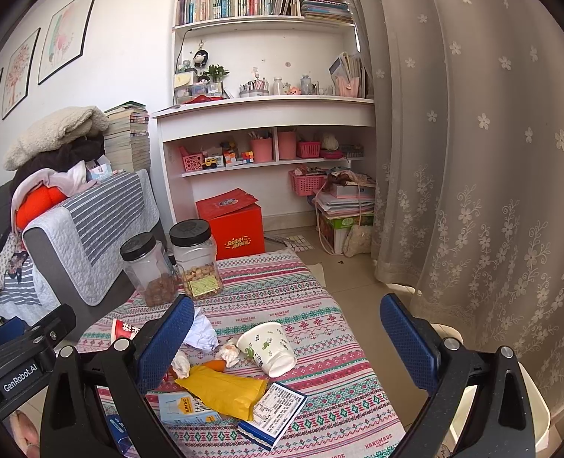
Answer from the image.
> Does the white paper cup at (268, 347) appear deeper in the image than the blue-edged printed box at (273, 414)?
Yes
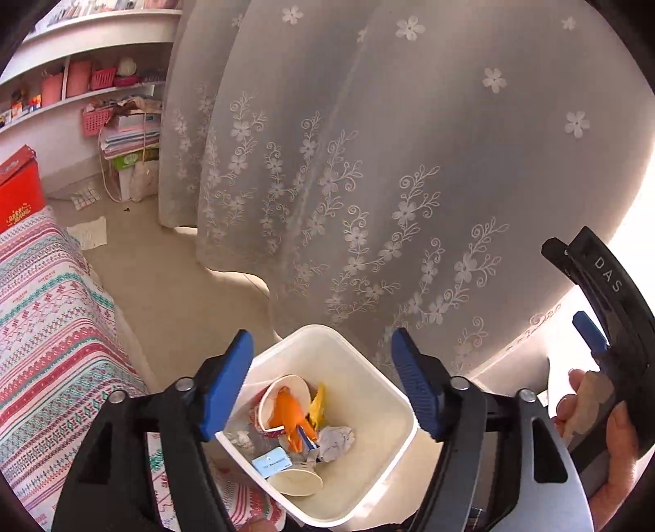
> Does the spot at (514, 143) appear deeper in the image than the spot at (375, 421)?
No
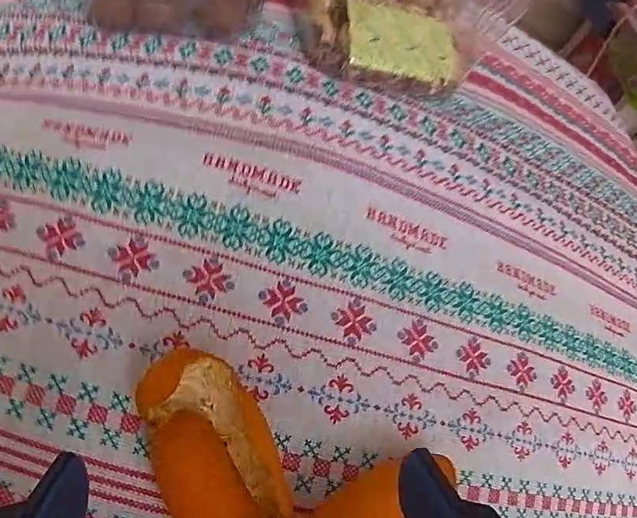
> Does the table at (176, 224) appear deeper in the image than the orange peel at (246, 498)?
Yes
